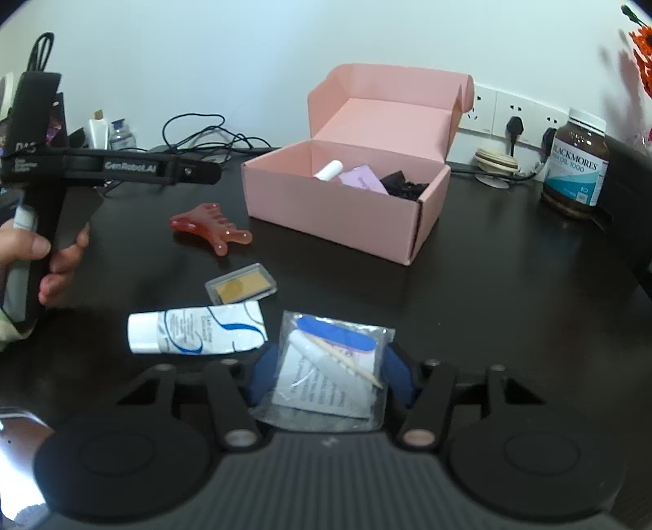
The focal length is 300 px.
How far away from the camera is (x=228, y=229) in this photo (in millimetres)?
263

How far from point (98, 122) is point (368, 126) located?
72.9 cm

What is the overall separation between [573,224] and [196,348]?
0.480m

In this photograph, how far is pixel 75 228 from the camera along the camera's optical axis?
0.163m

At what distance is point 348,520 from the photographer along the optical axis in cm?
3.5

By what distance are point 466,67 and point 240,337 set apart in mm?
560

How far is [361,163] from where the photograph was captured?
0.327m

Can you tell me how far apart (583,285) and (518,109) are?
0.388 metres

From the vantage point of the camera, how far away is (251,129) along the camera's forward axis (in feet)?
1.802

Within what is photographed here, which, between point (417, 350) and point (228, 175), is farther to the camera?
point (228, 175)

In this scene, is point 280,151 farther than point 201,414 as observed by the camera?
Yes

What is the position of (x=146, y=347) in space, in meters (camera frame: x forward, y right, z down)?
(0.157, -0.111, 0.043)

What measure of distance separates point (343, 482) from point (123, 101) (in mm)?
859

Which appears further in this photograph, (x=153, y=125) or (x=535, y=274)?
(x=153, y=125)

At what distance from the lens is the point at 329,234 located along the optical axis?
261mm

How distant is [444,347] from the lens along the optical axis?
17.5 centimetres

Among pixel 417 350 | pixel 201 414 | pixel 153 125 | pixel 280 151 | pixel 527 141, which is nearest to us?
pixel 201 414

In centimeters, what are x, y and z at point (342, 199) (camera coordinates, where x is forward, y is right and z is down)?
(23.4, 1.1, -6.2)

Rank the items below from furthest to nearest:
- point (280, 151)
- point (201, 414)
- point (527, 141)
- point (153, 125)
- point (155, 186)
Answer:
point (153, 125) > point (527, 141) > point (155, 186) > point (280, 151) > point (201, 414)

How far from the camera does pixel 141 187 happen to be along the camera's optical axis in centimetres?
40.9

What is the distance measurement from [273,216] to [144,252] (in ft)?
0.444

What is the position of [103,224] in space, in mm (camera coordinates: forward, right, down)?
(313, -297, -71)

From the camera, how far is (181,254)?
10.02 inches
